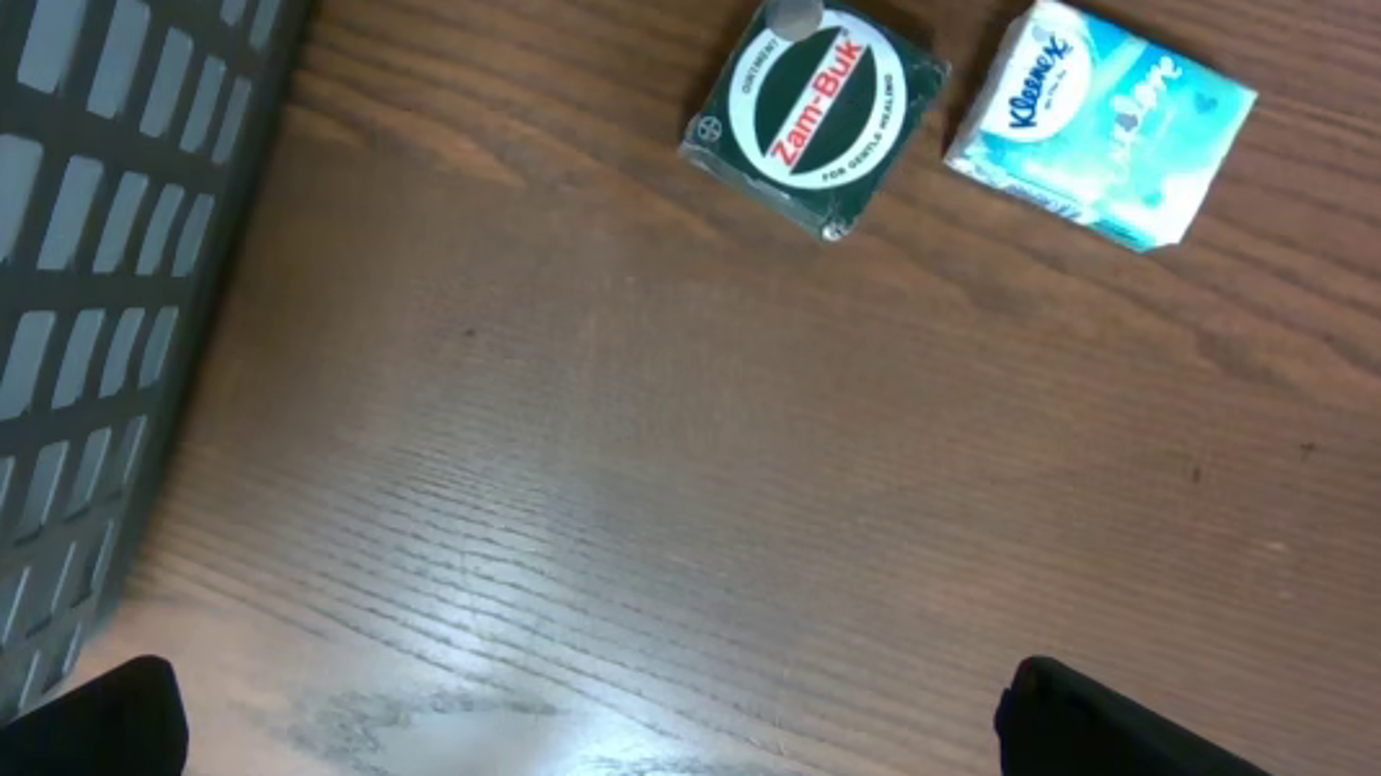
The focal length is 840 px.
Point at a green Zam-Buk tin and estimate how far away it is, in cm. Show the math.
Position in the image: (802, 125)
Edges: (759, 197), (866, 22)
Apparent size = sqrt((866 - 759)^2 + (197 - 22)^2) = 205 px
Actual size ≈ 6.2 cm
Distance = focal length * actual size / apparent size = 840 * 6.2 / 205 = 25.4 cm
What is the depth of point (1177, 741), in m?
0.072
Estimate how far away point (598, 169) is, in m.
0.296
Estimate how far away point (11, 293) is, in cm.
17.6
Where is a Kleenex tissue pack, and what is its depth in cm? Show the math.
Position in the image: (1102, 125)
Edges: (990, 73), (1208, 182)
Apparent size = sqrt((1208 - 990)^2 + (182 - 73)^2) = 244 px
Actual size ≈ 7.5 cm
Distance = focal length * actual size / apparent size = 840 * 7.5 / 244 = 25.8 cm
